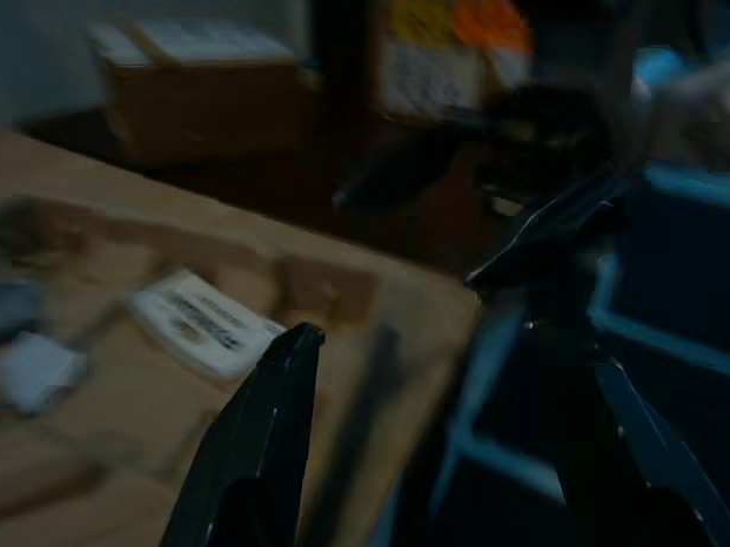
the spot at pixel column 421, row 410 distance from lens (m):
0.27
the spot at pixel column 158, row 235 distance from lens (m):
0.35
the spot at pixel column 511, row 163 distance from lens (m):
0.22
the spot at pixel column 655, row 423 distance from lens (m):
0.07
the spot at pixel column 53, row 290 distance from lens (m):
0.32
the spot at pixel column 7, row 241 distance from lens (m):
0.35
